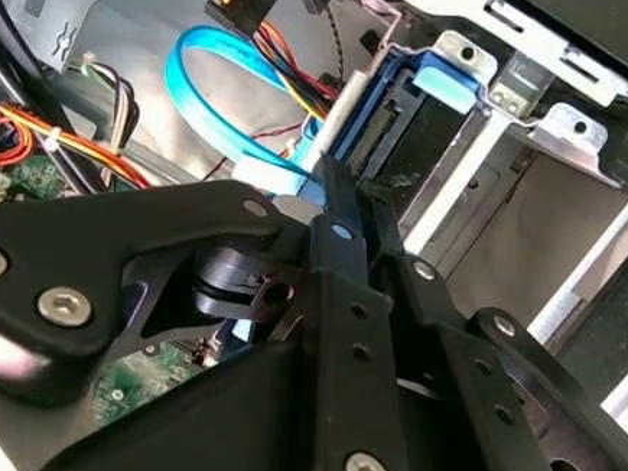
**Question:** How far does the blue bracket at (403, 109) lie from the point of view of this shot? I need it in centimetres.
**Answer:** Looks like 16.0 centimetres.

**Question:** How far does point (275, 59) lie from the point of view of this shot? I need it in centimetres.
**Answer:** Looks like 19.4 centimetres.

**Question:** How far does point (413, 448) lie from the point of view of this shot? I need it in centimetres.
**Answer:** Looks like 8.1 centimetres.

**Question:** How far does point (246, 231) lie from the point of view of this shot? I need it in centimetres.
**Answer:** Looks like 10.5 centimetres.

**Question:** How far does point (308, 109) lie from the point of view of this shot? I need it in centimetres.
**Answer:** Looks like 20.9 centimetres.

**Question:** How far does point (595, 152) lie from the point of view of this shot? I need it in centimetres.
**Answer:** Looks like 15.4 centimetres.

